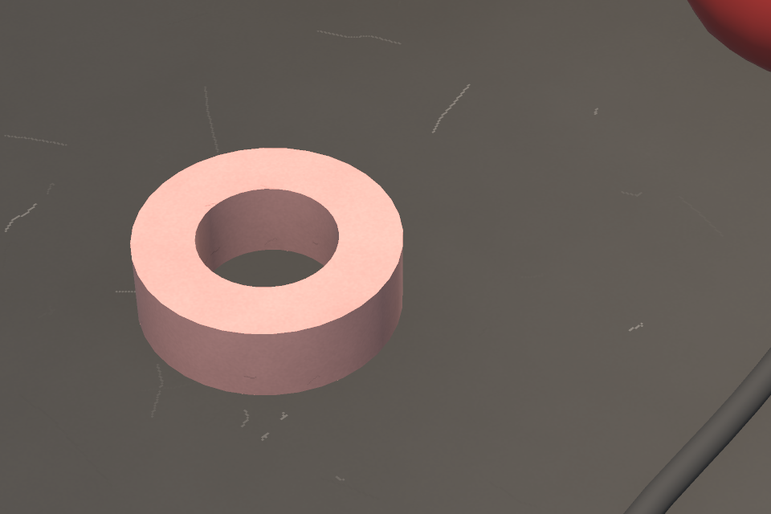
What is the true 3D distance from point (250, 364) to point (226, 26)? Reply in plain English.
Answer:
As the crow flies, point (250, 364) to point (226, 26) is 13.2cm.
What's the distance between point (439, 511) and point (87, 255)? Reply in plain English.
Answer:
Between point (439, 511) and point (87, 255), the distance is 11.1cm.
If you measured straight from point (316, 381) to point (303, 191) with a ruler, what would you get? Reply in plain English.
Answer:
Point (316, 381) and point (303, 191) sit about 4.6cm from each other.
